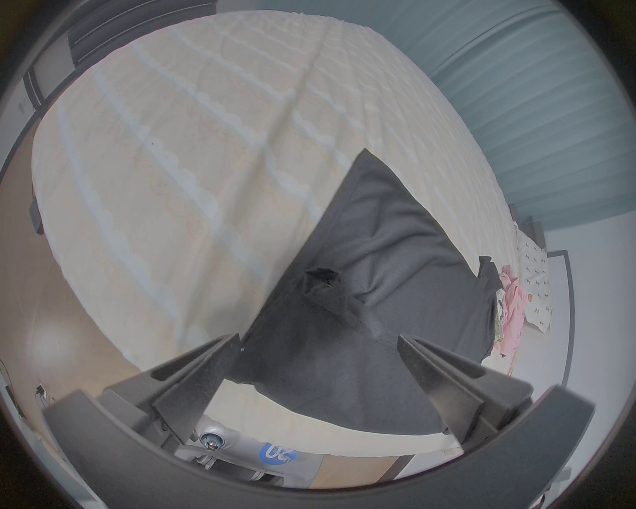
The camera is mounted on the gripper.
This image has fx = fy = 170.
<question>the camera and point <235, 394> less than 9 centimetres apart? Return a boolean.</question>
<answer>false</answer>
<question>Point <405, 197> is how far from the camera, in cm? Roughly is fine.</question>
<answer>Point <405, 197> sits about 21 centimetres away.</answer>
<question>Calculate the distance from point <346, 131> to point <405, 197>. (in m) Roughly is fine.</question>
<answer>It comes to 0.12 metres.</answer>
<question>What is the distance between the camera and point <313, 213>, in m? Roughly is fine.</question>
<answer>It's 0.16 metres away.</answer>
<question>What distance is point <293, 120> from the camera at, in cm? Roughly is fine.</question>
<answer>About 17 centimetres from the camera.</answer>
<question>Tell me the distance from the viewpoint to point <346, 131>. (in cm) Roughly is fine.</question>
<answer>I'd say 20 centimetres.</answer>
